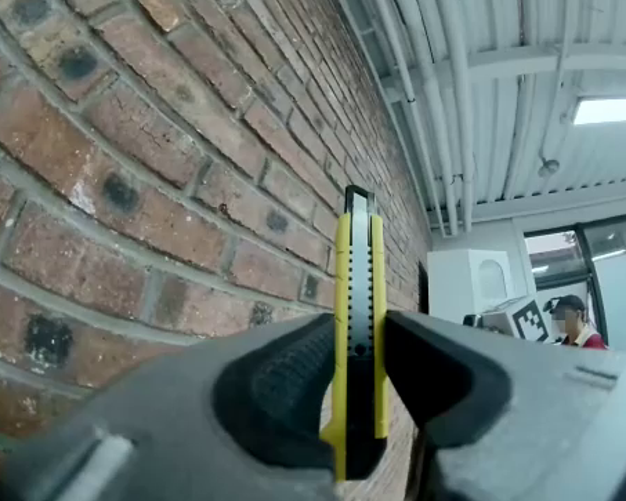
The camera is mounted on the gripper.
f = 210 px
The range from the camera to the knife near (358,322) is 4.1 in.
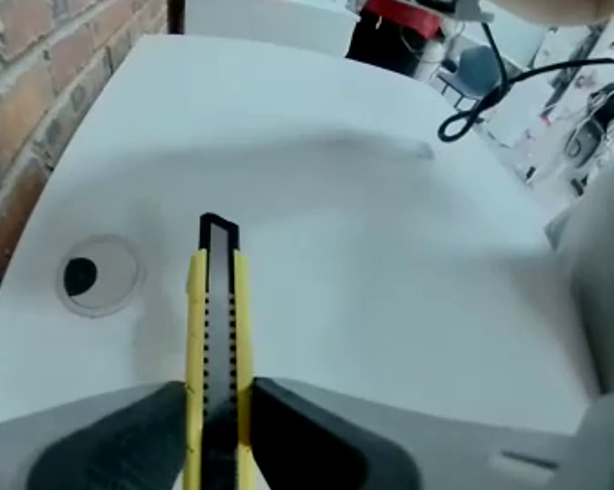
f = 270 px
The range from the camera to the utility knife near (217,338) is 4.0 in.
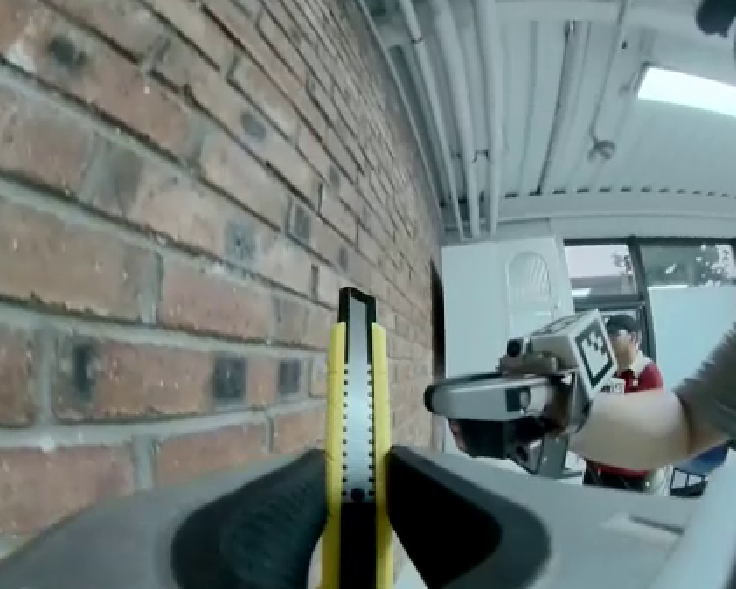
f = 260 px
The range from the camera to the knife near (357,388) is 4.2 in.
